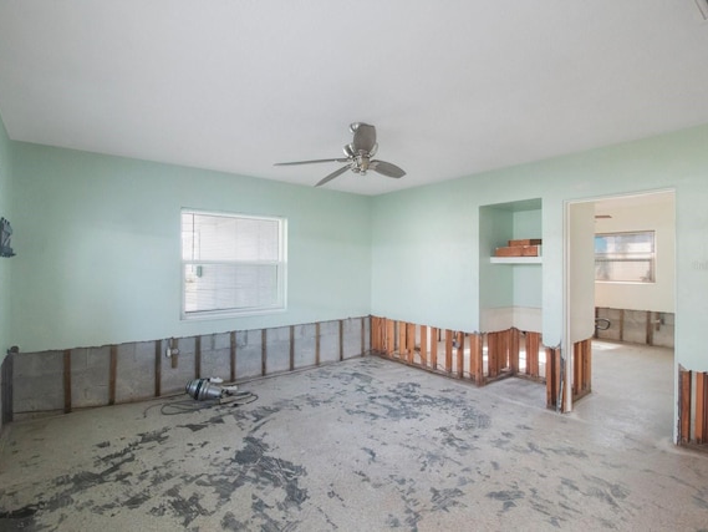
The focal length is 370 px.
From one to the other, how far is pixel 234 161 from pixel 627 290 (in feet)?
24.8

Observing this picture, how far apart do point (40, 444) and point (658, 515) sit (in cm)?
441

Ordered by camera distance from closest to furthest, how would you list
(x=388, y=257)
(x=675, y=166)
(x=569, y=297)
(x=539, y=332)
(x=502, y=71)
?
1. (x=502, y=71)
2. (x=675, y=166)
3. (x=569, y=297)
4. (x=539, y=332)
5. (x=388, y=257)

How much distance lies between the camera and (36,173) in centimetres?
342

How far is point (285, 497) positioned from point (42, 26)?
2919 mm

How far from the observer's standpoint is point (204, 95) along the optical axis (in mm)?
2474

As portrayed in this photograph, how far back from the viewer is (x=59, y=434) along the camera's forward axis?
3.11 meters

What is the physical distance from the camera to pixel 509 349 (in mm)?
5148

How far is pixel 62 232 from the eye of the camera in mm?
3530

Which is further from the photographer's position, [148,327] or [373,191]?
[373,191]

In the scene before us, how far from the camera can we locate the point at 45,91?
94.9 inches

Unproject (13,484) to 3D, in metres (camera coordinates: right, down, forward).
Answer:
(-2.28, 1.46, 2.39)

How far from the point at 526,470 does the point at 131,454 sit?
298 cm

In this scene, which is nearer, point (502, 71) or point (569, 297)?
point (502, 71)

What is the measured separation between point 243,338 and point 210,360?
460 millimetres

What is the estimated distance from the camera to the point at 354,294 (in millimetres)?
5832

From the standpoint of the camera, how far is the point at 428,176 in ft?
15.5

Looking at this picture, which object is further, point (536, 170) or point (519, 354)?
point (519, 354)

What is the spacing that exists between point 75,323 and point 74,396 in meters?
0.73

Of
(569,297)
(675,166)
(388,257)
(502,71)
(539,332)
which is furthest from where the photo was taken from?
(388,257)

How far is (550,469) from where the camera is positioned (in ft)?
8.94

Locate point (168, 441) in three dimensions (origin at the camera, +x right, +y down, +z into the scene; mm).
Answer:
(-1554, 1468, 3037)

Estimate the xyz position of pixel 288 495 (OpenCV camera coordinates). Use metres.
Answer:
(-0.43, 1.47, 2.36)
